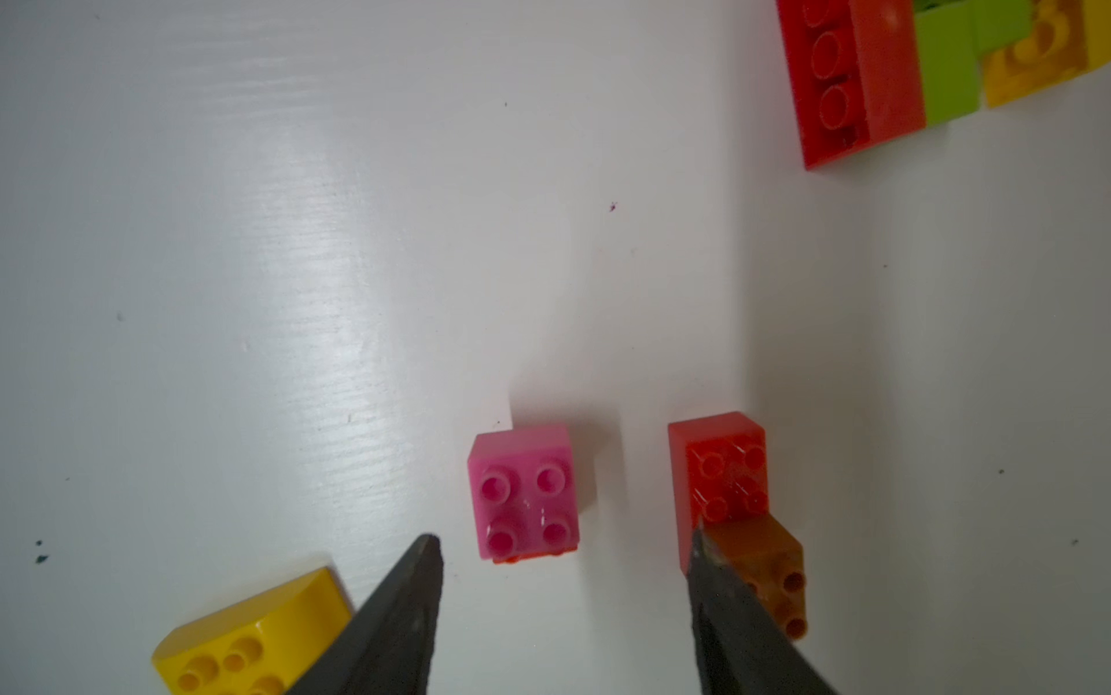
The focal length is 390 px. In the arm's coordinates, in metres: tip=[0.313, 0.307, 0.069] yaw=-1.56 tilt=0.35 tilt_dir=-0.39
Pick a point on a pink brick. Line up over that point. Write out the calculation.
Pink brick: pixel (524, 490)
Spot straight below the gripper: (550, 509)
Offset right in the image: about -0.008 m
Offset up in the image: about 0.005 m
Image right, in the arm's axes = (cos(yaw), sin(yaw)) = (cos(-1.56), sin(-1.56)) = (0.011, -1.000)
Image up, in the arm's axes = (-sin(yaw), cos(yaw)) = (1.000, 0.011)
Move = offset right * image right + offset up * image up = -0.008 * (0.011, -1.000) + 0.005 * (1.000, 0.011) = (0.005, 0.008) m
Goal = tip + move = (0.313, 0.307) + (0.005, 0.008) = (0.318, 0.315) m
Length of the move = sqrt(0.005^2 + 0.008^2) = 0.009 m
Lined up already (within 0.02 m)? 0.009 < 0.02, so yes
